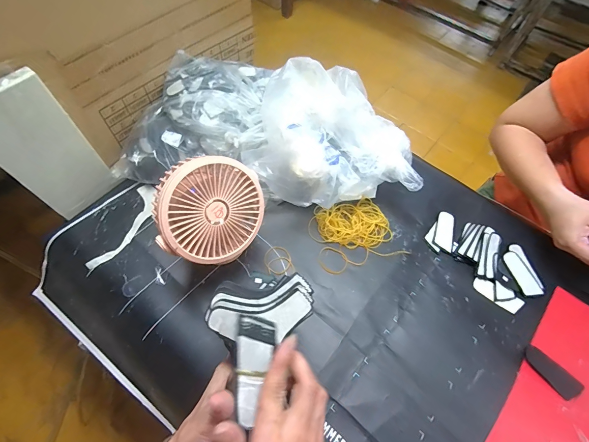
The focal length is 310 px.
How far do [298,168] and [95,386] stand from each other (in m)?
0.99

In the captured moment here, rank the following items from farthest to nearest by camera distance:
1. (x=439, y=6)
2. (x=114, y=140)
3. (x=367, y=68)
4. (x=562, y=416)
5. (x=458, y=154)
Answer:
(x=439, y=6)
(x=367, y=68)
(x=458, y=154)
(x=114, y=140)
(x=562, y=416)

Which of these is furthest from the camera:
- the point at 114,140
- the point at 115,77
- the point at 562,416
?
the point at 114,140

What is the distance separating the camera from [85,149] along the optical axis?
1.492 feet

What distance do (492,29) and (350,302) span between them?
233.4cm

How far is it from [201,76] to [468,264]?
518 millimetres

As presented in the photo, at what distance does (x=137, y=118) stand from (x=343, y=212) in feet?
1.22

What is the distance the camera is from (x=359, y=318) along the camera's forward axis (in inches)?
17.01

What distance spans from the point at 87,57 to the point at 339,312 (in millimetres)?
480

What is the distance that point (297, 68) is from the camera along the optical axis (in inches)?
18.76

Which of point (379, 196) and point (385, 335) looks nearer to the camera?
point (385, 335)

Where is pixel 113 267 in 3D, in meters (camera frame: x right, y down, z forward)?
(-0.264, 0.068, 0.456)

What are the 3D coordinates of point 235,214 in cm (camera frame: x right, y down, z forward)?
(-7.4, -0.9, 39.1)

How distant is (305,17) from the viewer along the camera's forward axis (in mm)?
1939

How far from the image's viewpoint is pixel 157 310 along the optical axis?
0.42 meters

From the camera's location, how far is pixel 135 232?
0.48 meters

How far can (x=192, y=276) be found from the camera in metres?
0.45

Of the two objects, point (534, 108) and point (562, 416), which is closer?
point (562, 416)

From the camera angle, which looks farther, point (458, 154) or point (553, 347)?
point (458, 154)

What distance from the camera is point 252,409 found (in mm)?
257

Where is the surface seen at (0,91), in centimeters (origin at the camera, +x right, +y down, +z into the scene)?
(-32.3, -14.2, 34.4)

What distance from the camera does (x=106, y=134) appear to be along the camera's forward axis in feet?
1.62

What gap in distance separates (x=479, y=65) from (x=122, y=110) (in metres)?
2.02
